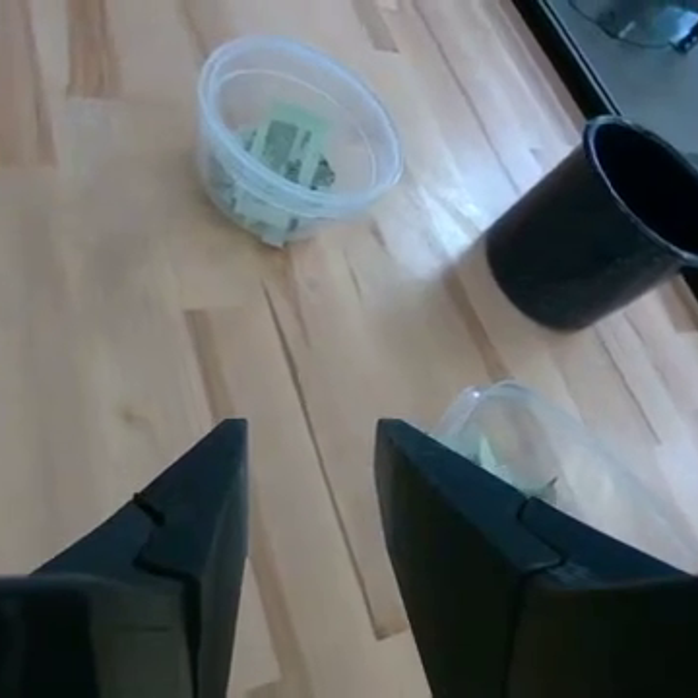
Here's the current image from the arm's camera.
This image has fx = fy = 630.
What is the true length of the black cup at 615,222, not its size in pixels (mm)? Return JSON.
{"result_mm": 125}
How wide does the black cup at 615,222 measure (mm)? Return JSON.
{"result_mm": 83}
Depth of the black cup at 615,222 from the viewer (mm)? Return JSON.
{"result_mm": 315}
